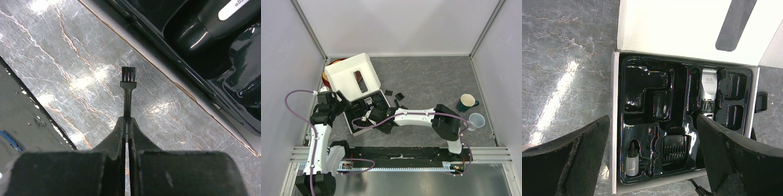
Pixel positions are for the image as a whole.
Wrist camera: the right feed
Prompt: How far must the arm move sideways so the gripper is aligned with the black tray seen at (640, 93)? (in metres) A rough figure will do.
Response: left: 0.02 metres

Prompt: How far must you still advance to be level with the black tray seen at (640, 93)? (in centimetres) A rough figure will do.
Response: 10 centimetres

